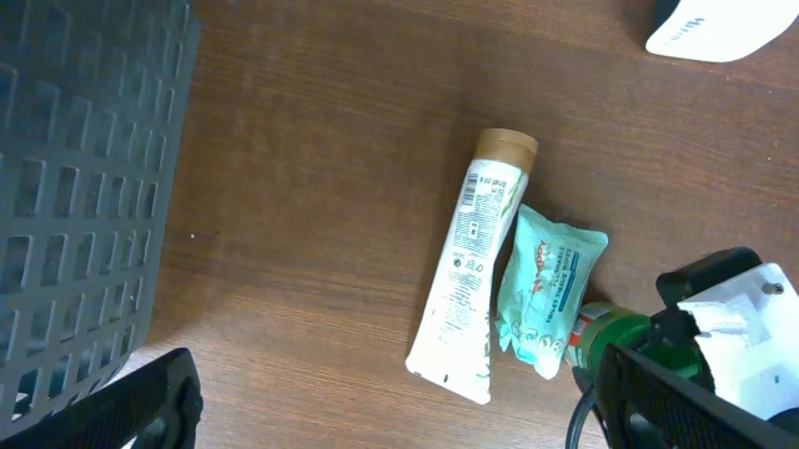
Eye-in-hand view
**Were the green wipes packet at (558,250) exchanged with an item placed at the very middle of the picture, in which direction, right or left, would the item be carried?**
Right

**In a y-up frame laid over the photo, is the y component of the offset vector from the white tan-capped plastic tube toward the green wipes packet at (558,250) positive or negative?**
Positive

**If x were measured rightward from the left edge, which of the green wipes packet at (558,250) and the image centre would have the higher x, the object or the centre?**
The object

